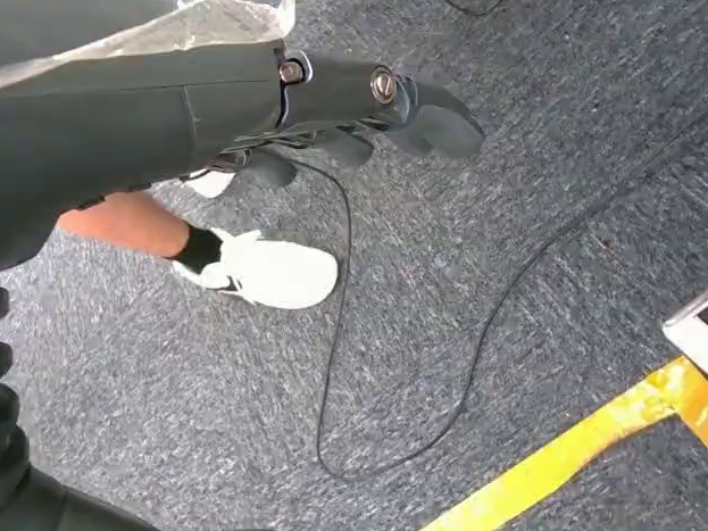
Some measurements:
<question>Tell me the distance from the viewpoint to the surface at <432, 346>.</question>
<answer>Looks like 66.5 centimetres.</answer>
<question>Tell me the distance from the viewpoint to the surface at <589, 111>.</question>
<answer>Looks like 67.0 centimetres.</answer>
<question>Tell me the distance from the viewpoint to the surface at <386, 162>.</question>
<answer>Looks like 80.0 centimetres.</answer>
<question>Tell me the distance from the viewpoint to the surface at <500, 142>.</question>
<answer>Looks like 71.7 centimetres.</answer>
